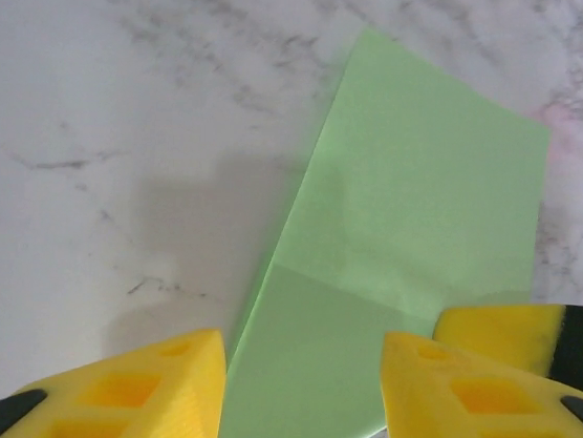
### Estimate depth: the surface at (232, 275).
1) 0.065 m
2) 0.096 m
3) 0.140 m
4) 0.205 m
3)

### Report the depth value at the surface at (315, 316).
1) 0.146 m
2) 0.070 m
1)

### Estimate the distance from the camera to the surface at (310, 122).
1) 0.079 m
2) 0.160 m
2)

